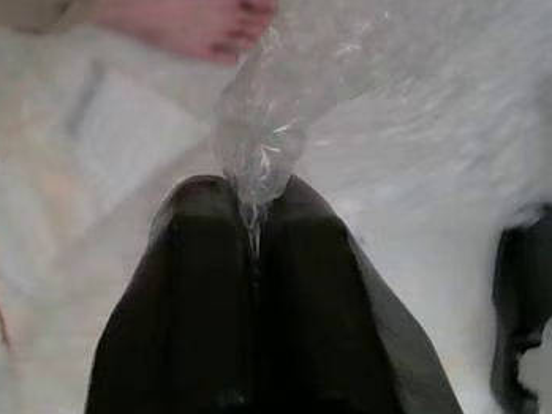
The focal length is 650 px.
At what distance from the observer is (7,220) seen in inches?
29.94

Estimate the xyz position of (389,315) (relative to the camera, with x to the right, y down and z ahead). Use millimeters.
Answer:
(11, 11, 69)

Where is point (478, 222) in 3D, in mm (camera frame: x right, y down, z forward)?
(192, 12, 647)

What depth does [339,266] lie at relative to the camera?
2.77 inches

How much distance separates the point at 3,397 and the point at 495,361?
56.8 cm

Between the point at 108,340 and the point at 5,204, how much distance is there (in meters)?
0.76

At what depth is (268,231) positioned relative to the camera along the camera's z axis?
0.252 ft

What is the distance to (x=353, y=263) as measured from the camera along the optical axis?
72 mm

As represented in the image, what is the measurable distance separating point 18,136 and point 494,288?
1.821 feet

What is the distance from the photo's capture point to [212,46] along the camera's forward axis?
666mm

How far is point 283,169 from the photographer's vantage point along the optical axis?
0.288ft

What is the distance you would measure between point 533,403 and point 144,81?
50.0cm

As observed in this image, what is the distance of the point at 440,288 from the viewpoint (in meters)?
0.66

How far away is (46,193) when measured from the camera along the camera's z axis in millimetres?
746

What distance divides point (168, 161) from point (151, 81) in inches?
3.70

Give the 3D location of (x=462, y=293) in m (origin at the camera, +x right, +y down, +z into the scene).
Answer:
(0.178, 0.081, 0.659)

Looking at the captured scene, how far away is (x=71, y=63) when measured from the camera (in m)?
0.72

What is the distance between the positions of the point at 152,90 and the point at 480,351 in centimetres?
43.2
